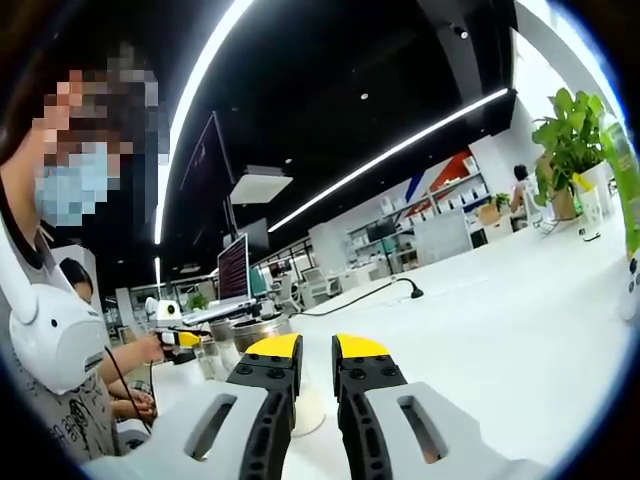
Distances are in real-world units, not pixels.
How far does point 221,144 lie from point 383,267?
156.75 inches

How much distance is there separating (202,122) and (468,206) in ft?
17.142

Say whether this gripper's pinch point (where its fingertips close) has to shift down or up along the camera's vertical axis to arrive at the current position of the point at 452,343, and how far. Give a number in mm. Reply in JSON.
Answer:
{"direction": "down", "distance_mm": 79}

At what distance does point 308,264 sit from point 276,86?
430.2 centimetres

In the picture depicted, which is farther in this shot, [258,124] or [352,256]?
[352,256]

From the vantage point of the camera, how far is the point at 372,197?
18.277ft

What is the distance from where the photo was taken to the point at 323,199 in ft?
17.265

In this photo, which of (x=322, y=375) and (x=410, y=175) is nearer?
(x=322, y=375)

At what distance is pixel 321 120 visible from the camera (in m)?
2.793

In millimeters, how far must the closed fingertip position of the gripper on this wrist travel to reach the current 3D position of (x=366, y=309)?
497

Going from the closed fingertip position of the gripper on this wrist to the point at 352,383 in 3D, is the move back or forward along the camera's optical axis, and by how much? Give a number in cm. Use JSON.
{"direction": "back", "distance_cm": 6.4}

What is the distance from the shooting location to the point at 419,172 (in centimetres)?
482.3

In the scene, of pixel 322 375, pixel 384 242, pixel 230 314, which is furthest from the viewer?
pixel 384 242

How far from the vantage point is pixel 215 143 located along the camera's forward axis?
0.657m

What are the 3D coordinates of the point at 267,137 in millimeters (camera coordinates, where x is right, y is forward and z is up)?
(-745, 2801, 1504)

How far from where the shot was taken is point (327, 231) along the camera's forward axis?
561.5 centimetres

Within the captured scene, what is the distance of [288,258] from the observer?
556.9cm

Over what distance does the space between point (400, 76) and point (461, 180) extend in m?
2.978

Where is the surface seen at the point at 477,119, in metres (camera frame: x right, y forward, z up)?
(3.475, 3.032, 2.609)

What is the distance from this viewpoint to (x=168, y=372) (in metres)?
0.346

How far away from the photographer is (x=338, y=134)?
3212 millimetres

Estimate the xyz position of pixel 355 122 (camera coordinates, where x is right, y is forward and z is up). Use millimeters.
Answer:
(608, 3006, 1890)

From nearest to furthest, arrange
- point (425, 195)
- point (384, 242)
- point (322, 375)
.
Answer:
point (322, 375)
point (384, 242)
point (425, 195)

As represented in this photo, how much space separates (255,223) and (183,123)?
4.204 feet

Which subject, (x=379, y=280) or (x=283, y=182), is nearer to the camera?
(x=379, y=280)

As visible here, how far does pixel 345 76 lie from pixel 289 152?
1.624 metres

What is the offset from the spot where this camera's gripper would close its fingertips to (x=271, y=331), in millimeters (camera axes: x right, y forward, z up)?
(-49, 28, -19)
